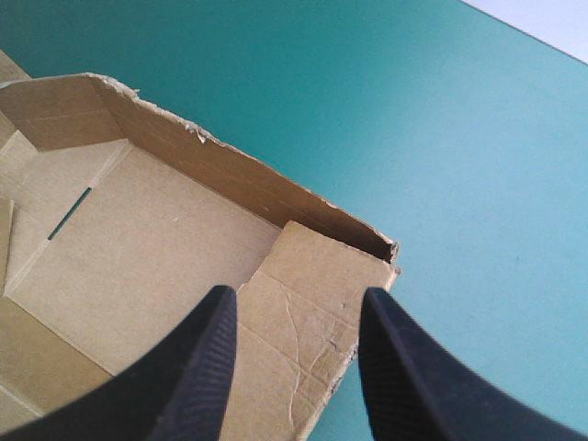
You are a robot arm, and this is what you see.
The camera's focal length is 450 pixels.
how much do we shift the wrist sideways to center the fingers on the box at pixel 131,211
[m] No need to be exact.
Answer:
Left by 0.15 m
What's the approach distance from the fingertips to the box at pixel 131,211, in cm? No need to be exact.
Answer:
~27 cm
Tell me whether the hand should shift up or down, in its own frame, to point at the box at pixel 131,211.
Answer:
Down
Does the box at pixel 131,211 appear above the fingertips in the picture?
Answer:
Yes
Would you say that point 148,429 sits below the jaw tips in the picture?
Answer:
Yes
